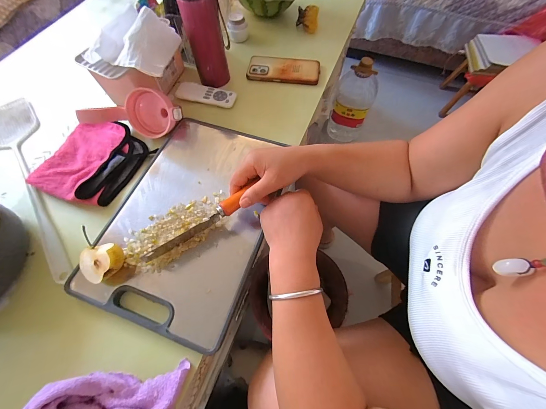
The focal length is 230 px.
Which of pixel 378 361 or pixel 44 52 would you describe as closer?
pixel 378 361

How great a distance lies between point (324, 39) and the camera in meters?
0.603

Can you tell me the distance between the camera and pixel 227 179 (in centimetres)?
40.7

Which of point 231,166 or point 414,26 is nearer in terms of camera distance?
point 231,166

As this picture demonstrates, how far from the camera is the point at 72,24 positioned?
64.3cm

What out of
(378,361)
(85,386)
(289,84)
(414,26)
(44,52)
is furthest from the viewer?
(414,26)

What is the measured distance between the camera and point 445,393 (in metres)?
0.273

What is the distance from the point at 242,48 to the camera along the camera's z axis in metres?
0.584

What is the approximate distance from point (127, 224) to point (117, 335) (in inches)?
6.25

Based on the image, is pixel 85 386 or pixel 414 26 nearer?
pixel 85 386

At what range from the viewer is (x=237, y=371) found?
0.673m

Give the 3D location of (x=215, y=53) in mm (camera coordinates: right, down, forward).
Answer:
(-114, -300, 465)

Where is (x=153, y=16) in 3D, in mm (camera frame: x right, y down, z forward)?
(-212, -333, 415)

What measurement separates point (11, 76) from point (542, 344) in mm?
954

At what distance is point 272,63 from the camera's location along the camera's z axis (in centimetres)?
54.7

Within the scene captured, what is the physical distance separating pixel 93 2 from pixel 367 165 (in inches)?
36.49

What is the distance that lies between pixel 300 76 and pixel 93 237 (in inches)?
20.06

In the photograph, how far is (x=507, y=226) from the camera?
223 millimetres

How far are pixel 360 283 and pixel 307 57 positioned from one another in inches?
31.63

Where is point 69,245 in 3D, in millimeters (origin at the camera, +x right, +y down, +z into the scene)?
(-324, 64, 374)

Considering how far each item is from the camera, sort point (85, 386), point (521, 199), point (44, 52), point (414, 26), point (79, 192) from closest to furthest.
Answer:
point (521, 199), point (85, 386), point (79, 192), point (44, 52), point (414, 26)

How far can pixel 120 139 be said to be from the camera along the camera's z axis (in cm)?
45.4

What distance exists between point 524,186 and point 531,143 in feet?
0.126
